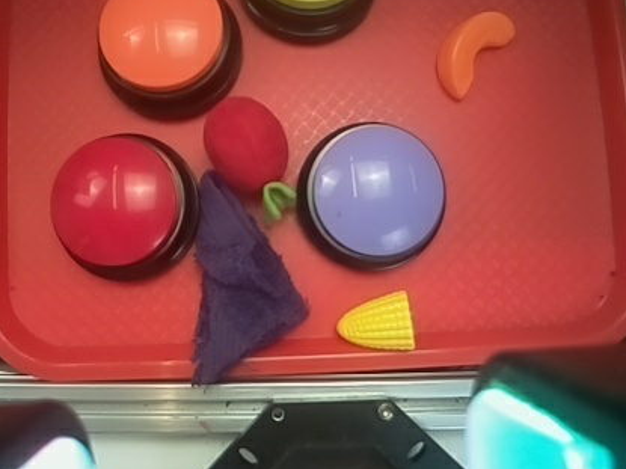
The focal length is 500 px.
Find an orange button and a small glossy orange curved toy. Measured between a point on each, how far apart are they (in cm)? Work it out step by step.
Orange button: pixel (163, 29), depth ≈ 27.2 cm
Small glossy orange curved toy: pixel (487, 29), depth ≈ 29.7 cm
Offset across the image ≈ 19.2 cm
Depth offset = 29.7 − 27.2 = 2.5 cm
Distance = √(offset across the image² + depth offset²) = √(19.2² + 2.5²) = 19.4 cm
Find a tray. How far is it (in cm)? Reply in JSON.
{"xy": [539, 261], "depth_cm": 30.2}
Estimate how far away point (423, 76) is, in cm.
30.7
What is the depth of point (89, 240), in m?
0.276
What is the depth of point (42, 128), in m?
0.304
